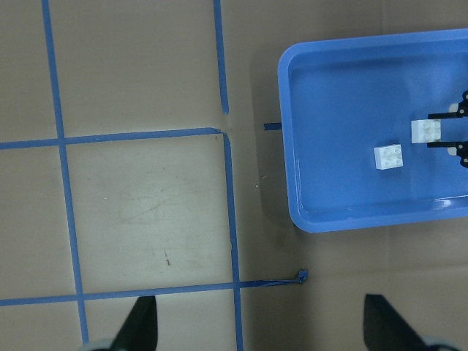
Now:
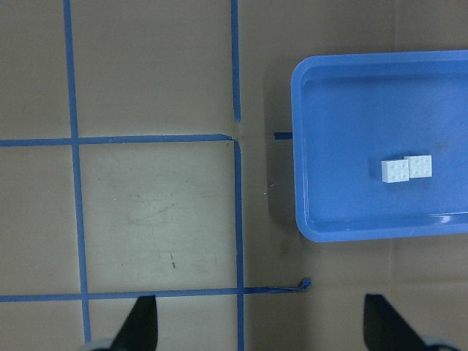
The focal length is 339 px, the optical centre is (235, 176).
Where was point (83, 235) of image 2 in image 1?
[75, 235]
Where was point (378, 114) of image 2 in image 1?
[369, 99]
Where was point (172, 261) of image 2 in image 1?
[167, 258]
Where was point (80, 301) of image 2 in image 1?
[75, 302]
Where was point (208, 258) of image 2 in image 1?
[203, 253]
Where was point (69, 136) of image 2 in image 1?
[56, 136]
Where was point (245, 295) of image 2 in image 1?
[241, 289]
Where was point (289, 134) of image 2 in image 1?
[279, 124]
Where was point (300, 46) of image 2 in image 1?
[286, 33]
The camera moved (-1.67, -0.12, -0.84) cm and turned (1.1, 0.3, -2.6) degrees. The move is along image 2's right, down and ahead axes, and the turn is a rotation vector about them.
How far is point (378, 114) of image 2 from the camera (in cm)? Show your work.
In image 1: (369, 99)
Lens distortion: small
Without the rotation = (369, 99) rotated by (-1.1, -0.3, 2.6) degrees = (370, 112)
Shift in x = 370 - 378 = -8 px, too small to triangulate
Depth by eye ≈ 51.2 cm
